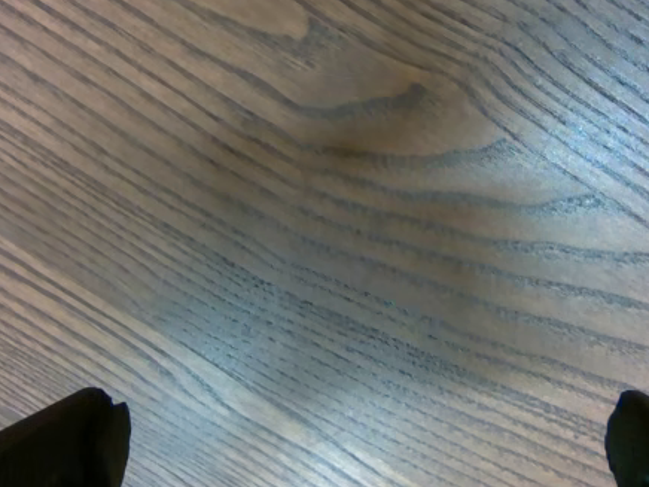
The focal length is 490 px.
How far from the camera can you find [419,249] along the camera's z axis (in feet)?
0.497

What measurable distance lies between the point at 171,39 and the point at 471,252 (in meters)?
0.111

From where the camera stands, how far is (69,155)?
164mm

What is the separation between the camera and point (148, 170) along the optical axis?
160mm

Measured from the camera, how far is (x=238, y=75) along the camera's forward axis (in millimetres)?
146

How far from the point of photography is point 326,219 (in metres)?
0.154

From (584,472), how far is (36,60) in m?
0.229

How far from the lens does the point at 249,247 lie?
16.2cm

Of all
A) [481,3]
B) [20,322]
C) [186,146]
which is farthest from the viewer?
[20,322]

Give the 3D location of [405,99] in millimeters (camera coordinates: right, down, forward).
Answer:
(24, -42, 139)

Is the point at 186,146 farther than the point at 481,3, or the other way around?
the point at 186,146

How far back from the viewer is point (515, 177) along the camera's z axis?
14.0cm

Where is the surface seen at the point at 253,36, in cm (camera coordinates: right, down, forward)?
(-2.0, -6.0, 14.2)

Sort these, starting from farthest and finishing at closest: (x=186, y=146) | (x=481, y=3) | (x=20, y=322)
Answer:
1. (x=20, y=322)
2. (x=186, y=146)
3. (x=481, y=3)

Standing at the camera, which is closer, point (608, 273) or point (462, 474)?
point (608, 273)

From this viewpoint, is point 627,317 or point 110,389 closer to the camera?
point 627,317

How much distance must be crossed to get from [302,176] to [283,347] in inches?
2.40

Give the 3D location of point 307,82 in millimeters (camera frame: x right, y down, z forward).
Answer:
(-5, -47, 143)

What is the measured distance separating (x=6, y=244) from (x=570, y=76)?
0.195 meters

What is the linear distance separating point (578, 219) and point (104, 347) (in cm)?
17.0

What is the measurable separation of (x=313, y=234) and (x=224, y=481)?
0.110 metres

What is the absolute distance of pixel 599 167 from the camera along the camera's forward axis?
5.32 inches

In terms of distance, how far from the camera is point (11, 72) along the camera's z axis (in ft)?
0.524
